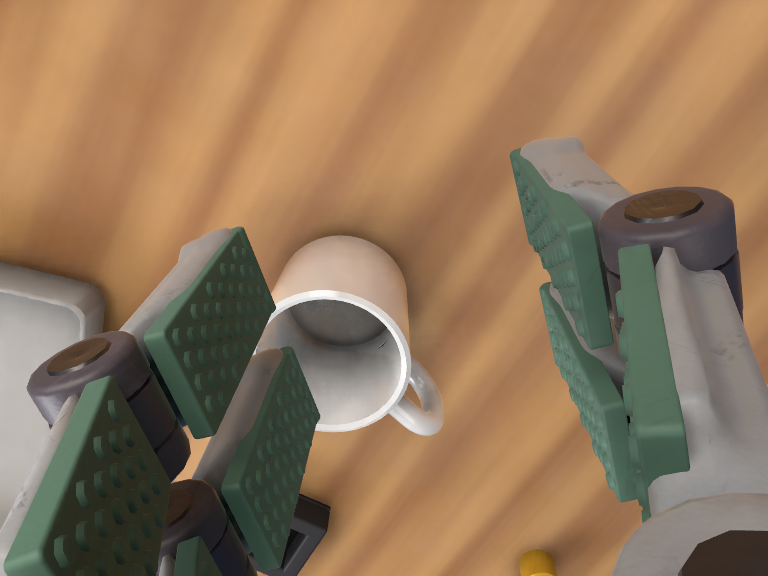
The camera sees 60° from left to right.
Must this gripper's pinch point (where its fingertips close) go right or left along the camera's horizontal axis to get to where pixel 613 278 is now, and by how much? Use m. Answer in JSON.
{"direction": "right", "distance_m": 0.025}

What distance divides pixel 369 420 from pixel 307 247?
0.090 meters

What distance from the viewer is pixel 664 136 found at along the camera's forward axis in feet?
0.999

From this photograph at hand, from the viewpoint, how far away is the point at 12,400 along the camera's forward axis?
37.7 centimetres

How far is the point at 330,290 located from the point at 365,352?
0.084 metres

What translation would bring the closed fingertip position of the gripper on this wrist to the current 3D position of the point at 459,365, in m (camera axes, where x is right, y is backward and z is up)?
(0.037, -0.232, -0.034)

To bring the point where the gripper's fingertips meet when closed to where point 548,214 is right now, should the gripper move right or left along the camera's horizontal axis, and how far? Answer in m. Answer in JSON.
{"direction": "right", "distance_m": 0.021}

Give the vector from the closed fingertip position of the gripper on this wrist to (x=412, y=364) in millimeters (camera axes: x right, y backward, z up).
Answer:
(10, -207, -30)

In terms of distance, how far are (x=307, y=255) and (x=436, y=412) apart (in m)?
0.097

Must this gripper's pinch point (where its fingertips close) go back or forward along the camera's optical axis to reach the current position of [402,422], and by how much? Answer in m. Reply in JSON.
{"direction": "forward", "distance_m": 0.170}

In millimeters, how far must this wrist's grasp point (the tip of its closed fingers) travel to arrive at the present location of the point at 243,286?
33

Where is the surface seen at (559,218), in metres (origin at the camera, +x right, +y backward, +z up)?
(0.025, -0.092, 0.010)

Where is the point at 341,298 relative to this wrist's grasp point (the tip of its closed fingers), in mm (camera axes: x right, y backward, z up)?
(-21, -135, 4)

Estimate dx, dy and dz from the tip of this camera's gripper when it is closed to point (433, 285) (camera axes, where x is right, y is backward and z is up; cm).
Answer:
(2.1, -21.2, 1.0)

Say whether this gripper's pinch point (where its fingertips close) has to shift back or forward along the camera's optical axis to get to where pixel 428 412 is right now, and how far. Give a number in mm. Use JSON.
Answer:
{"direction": "forward", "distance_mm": 183}

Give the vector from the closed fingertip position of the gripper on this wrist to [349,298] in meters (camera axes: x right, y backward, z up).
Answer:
(-0.018, -0.135, 0.004)

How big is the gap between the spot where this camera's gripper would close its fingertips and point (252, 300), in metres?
0.032

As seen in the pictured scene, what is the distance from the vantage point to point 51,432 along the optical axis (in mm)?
79

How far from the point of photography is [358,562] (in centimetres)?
42.6

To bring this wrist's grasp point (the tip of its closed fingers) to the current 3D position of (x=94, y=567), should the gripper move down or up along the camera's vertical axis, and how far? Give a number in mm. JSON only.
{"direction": "down", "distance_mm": 20}
